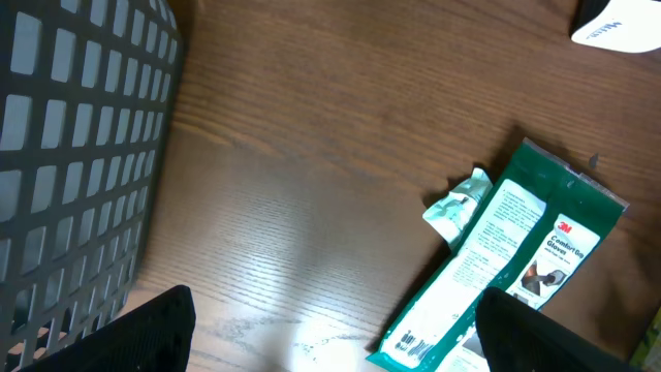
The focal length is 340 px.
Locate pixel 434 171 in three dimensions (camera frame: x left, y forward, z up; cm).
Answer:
(-11.5, 37.5, 1.7)

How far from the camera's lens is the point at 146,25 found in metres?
0.25

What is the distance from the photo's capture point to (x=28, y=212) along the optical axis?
0.581ft

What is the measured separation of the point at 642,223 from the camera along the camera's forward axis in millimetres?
384

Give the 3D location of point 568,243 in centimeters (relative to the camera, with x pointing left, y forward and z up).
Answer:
(-24.7, 34.6, -5.9)

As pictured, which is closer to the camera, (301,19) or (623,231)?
(301,19)

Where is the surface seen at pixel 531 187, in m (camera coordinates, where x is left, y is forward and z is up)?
(-0.202, 0.336, -0.001)

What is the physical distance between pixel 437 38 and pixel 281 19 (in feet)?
0.55

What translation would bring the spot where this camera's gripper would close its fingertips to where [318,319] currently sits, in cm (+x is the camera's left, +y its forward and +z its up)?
(1.4, 30.3, -12.5)

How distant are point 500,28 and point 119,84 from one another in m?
0.36

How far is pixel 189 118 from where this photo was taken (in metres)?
0.37

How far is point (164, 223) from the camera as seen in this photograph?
0.38 metres

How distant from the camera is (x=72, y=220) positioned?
217mm

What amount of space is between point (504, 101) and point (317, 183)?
224mm

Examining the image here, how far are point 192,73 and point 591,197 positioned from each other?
43.9 centimetres

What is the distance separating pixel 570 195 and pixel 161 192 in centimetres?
43.8

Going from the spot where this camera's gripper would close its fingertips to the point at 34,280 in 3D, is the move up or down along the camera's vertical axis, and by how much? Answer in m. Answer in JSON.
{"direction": "down", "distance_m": 0.022}

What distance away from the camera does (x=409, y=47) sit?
14.04 inches

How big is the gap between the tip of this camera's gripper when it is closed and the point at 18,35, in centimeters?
17.4

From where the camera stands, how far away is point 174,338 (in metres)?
0.09

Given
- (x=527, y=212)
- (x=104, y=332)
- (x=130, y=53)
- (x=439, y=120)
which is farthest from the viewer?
(x=439, y=120)

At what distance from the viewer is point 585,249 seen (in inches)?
13.78

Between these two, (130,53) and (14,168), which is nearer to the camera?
(14,168)

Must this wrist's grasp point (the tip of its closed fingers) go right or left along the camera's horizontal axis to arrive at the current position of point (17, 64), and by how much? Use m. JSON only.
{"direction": "left", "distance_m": 0.138}

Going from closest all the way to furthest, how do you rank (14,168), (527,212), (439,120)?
(14,168)
(527,212)
(439,120)

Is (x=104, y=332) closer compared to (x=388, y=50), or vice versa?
(x=104, y=332)

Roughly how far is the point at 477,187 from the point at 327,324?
0.23 metres
